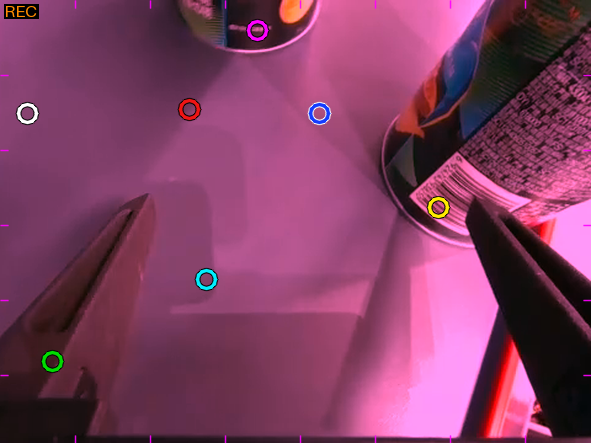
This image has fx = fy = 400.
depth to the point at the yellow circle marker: 5.5 inches
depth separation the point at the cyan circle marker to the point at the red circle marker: 0.9 inches
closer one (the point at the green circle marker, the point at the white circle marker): the point at the green circle marker
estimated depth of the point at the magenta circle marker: 6.3 inches
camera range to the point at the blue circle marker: 6.7 inches
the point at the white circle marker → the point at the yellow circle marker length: 6.2 inches
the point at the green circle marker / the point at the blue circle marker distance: 5.2 inches
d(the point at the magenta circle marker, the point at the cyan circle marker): 3.9 inches
